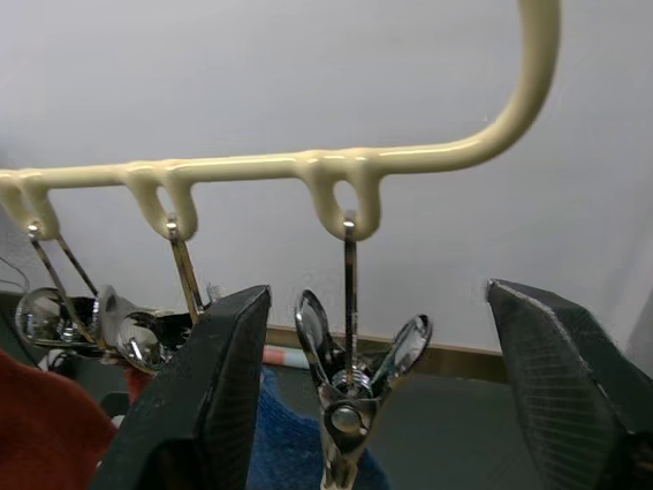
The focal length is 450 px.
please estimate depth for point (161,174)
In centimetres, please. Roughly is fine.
13 centimetres.
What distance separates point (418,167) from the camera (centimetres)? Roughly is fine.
11 centimetres.
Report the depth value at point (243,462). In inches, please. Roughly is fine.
3 inches.
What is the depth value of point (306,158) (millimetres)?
117 millimetres.
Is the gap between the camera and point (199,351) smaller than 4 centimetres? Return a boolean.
False
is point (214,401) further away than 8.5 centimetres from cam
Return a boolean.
False
